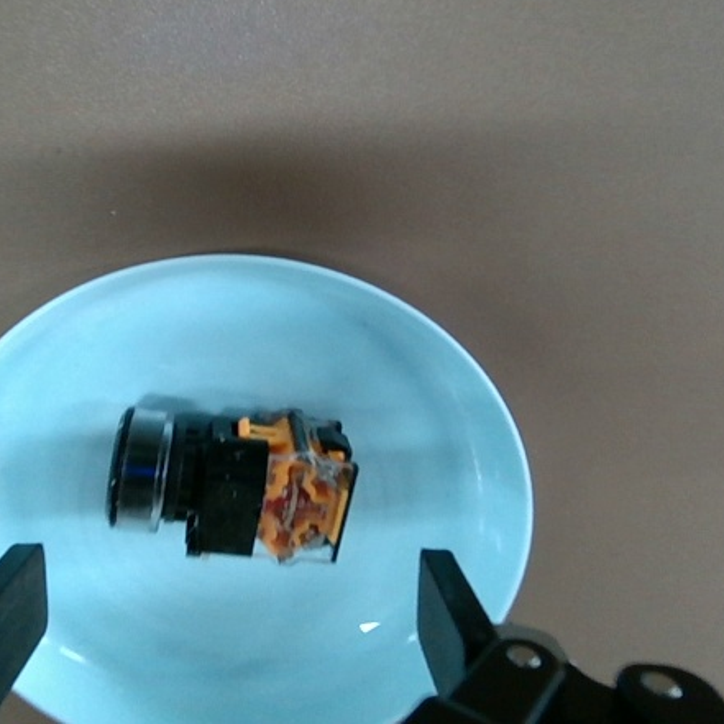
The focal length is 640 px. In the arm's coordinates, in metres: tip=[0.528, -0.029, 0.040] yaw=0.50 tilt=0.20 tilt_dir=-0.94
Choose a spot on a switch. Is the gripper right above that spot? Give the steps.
Switch: at (230, 491)
Spot straight below the gripper: (239, 524)
Offset right in the image: about -0.001 m
Offset up in the image: about 0.010 m
Image right, in the arm's axes = (cos(yaw), sin(yaw)) = (cos(0.50), sin(0.50)) = (0.878, 0.479)
Image up, in the arm's axes = (-sin(yaw), cos(yaw)) = (-0.479, 0.878)
Move = offset right * image right + offset up * image up = -0.001 * (0.878, 0.479) + 0.010 * (-0.479, 0.878) = (-0.006, 0.008) m
New position = tip + move = (0.528, -0.029) + (-0.006, 0.008) = (0.522, -0.021) m
Length of the move = sqrt((-0.006)^2 + 0.008^2) = 0.010 m
Lined up (within 0.02 m)? 0.010 < 0.02, so yes
